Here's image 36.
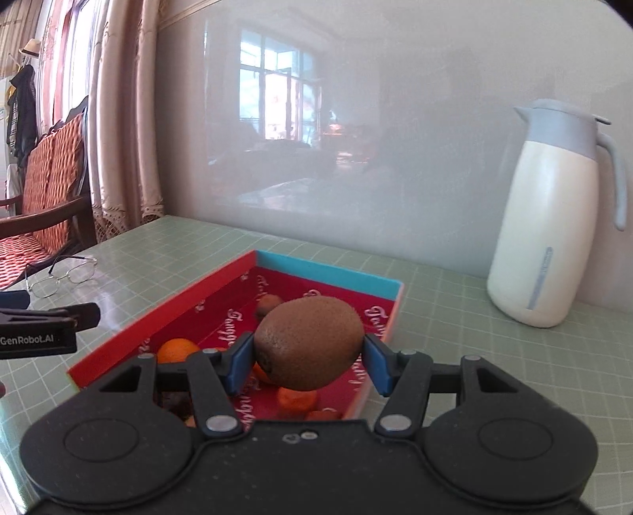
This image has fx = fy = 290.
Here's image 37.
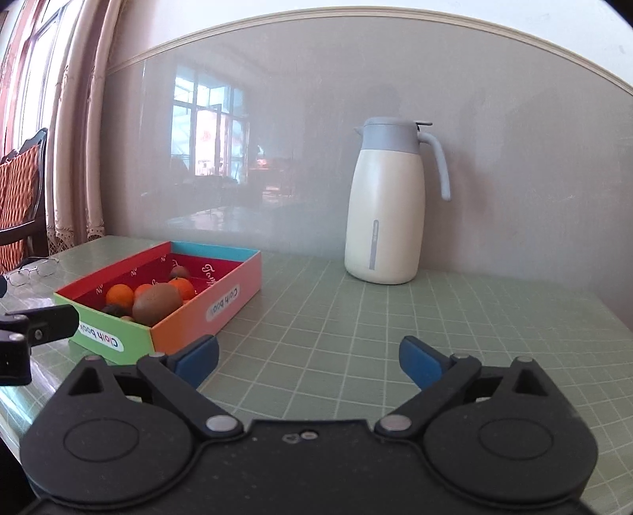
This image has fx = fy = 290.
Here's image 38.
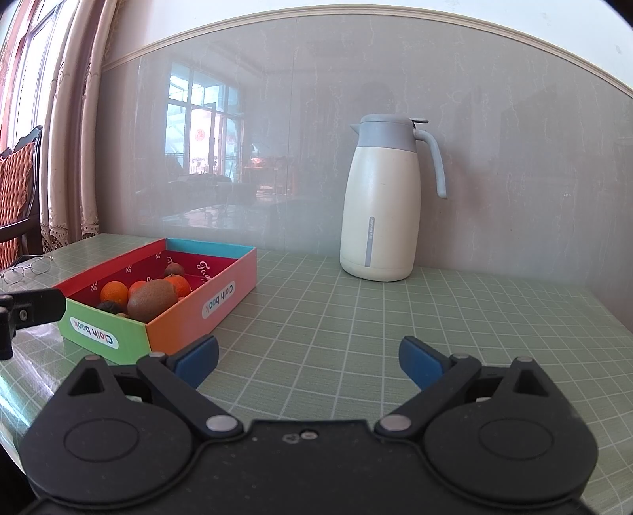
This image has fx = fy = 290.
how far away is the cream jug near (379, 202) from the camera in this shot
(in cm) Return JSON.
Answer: {"answer_cm": 42.4}
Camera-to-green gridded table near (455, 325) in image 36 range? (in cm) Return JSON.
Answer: {"answer_cm": 29.2}
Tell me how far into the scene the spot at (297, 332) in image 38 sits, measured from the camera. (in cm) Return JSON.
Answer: {"answer_cm": 30.9}
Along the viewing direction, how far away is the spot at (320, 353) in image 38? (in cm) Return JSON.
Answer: {"answer_cm": 27.4}
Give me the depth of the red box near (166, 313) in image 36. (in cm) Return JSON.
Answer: {"answer_cm": 22.1}
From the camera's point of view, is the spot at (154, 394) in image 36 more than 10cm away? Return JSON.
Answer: {"answer": false}
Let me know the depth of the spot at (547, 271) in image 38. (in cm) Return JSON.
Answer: {"answer_cm": 48.8}
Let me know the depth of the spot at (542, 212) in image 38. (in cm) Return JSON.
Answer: {"answer_cm": 46.2}
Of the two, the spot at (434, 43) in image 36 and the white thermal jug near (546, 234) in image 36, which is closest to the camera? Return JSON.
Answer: {"answer": "white thermal jug near (546, 234) in image 36"}
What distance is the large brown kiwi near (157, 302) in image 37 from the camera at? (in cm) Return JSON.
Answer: {"answer_cm": 26.5}
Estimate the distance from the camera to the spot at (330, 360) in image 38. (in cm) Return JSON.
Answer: {"answer_cm": 26.6}
